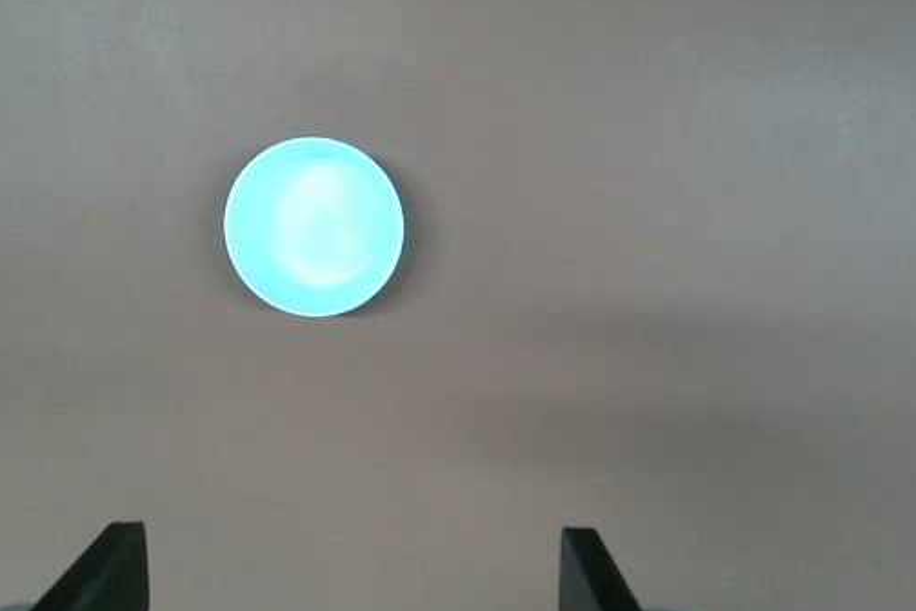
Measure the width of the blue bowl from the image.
4.8 in.
